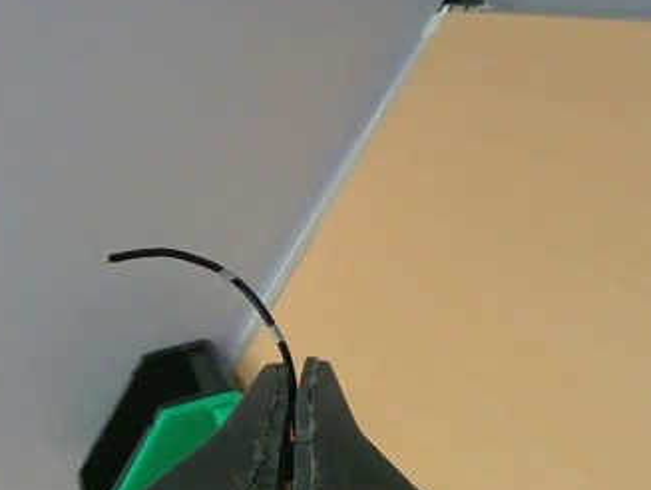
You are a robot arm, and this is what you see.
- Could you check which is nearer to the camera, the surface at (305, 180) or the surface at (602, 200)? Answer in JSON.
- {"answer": "surface at (602, 200)"}
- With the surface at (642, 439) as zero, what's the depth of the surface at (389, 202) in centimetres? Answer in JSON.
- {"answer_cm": 29.6}
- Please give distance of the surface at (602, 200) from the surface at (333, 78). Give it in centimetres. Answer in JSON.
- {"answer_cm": 35.7}
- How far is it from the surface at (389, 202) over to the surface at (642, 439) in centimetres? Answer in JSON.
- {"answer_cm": 33.5}
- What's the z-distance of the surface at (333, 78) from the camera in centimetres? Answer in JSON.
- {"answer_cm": 75.1}
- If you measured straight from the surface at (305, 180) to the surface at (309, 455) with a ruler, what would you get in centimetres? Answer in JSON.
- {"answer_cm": 67.8}
